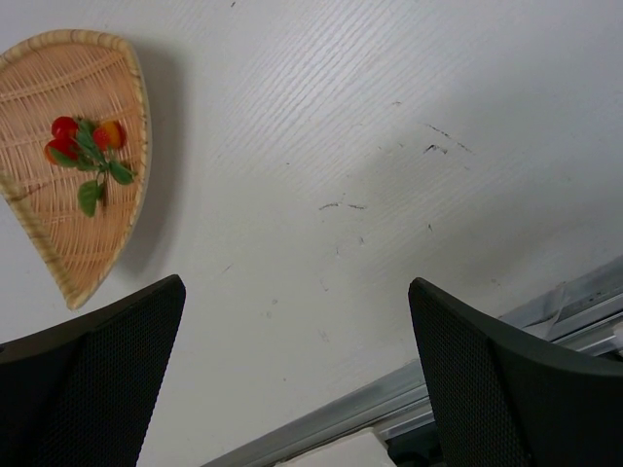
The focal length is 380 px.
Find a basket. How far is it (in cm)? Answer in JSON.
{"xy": [79, 73], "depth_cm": 31.2}
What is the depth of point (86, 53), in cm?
29.4
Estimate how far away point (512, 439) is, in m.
0.07
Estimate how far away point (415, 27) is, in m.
0.23
